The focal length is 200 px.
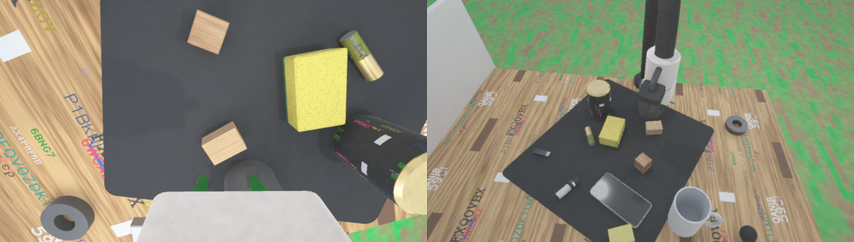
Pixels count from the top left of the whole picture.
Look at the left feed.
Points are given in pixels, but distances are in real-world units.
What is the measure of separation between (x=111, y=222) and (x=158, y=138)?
6.87 inches

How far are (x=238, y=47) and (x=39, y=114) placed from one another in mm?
281

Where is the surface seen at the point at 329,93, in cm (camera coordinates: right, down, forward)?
(13.1, -3.1, 22.7)

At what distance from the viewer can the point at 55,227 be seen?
310mm

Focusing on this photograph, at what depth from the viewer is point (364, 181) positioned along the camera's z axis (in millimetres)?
312

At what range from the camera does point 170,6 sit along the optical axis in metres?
0.233

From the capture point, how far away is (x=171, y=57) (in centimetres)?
25.1

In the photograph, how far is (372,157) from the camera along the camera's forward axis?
0.215 metres

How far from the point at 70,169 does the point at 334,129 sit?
391 millimetres

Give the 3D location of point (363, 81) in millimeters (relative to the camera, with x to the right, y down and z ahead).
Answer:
(198, -52, 263)

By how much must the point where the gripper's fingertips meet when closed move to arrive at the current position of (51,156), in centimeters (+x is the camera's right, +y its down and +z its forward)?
(-24.7, 1.5, 14.7)

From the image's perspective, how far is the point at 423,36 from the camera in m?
0.247

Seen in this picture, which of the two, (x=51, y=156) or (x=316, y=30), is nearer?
(x=316, y=30)

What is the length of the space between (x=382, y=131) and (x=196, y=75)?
0.227m

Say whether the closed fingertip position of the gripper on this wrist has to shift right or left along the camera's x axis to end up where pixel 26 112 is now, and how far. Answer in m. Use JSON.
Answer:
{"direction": "left", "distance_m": 0.264}

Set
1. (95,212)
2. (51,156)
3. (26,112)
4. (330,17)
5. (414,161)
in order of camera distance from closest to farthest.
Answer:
(414,161) → (330,17) → (26,112) → (51,156) → (95,212)

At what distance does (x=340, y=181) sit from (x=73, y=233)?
42.5cm

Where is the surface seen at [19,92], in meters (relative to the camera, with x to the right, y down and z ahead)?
(-0.255, -0.038, 0.263)

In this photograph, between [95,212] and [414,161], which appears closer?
[414,161]

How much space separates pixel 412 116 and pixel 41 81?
1.646 ft

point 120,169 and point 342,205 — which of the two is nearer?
point 120,169

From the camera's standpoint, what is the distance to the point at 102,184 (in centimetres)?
30.8

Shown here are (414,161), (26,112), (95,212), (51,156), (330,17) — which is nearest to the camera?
(414,161)

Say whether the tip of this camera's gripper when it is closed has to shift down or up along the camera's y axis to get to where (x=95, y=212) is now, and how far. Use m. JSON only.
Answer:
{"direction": "down", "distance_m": 0.113}

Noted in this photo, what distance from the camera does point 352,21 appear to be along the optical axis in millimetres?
241

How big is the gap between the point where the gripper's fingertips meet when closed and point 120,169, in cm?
21.8

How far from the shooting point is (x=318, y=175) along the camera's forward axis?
1.008ft
